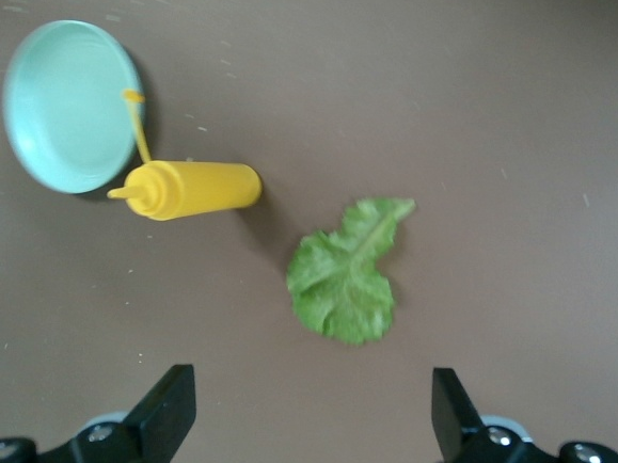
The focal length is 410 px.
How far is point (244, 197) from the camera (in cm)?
42.3
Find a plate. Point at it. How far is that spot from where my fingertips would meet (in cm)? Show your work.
Where the fingertips would meet: at (317, 377), depth ~ 16.4 cm
Plate: at (69, 70), depth ~ 49.9 cm
Forward = object depth - fingertip depth = 49.9 - 16.4 = 33.5 cm
Right of the fingertips ~ -32.4 cm
Down from the fingertips ~ -25.0 cm
Total distance = sqrt(forward**2 + right**2 + down**2) = sqrt(33.5**2 + (-32.4)**2 + (-25.0)**2) = 52.9 cm
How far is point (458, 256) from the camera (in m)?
0.40
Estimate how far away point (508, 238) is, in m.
0.38
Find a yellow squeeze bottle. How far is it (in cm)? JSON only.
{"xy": [162, 190], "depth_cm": 31.1}
